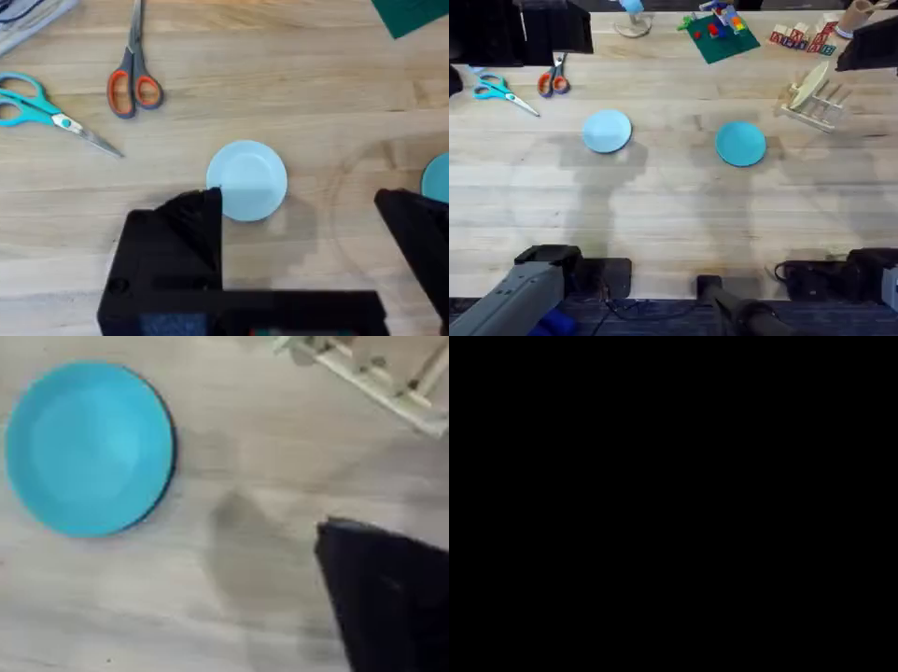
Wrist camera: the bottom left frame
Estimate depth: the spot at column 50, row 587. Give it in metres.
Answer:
~0.480m
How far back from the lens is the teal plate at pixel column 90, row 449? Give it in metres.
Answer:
~0.469m
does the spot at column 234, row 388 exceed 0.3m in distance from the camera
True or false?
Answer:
true
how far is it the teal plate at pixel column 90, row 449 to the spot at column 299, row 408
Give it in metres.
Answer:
~0.137m
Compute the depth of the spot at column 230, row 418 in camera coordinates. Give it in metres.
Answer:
~0.461m
